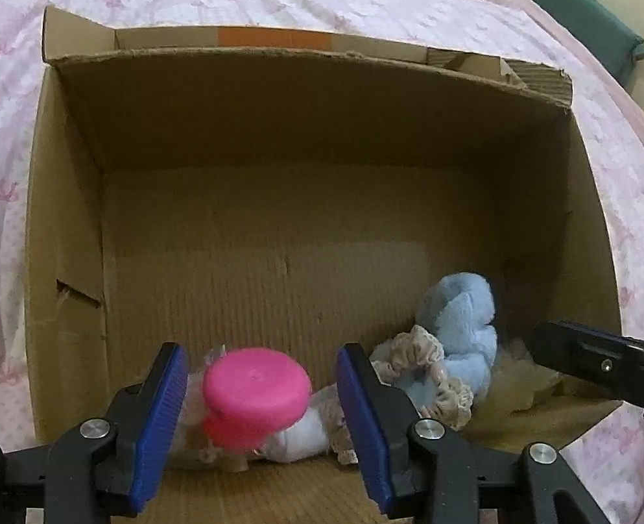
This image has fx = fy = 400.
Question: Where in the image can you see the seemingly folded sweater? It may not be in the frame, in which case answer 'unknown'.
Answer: unknown

Question: At which pixel can you see the smooth pink plastic toy, and how far away, in cm? It may not be in the frame, in which case answer 'unknown'.
Answer: (257, 389), 15.3 centimeters

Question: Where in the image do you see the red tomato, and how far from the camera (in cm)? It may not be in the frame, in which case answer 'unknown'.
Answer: unknown

Question: Seen from the camera, which is farther off, the point at (457, 249) or the point at (58, 330)?
Answer: the point at (457, 249)

Question: Do you see a matt corrugated cardboard box anywhere?
Answer: yes

Question: Identify whichever of the point at (380, 204) and the point at (187, 171) lies farther from the camera.
Answer: the point at (380, 204)

Question: Can you see a fluffy blue plush toy?
Answer: yes

